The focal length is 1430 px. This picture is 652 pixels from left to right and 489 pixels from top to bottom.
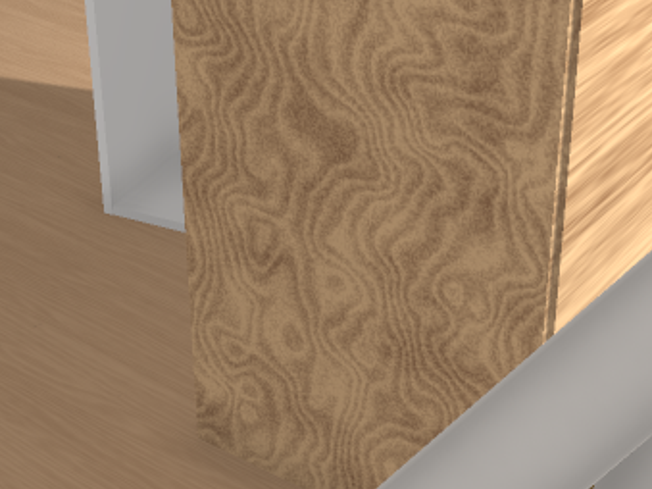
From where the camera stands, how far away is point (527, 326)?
0.794 m

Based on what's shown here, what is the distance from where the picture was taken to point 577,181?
755 mm

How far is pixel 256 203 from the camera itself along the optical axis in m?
0.882

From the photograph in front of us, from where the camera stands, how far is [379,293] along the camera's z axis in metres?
0.852

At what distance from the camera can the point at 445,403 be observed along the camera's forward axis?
0.858 m
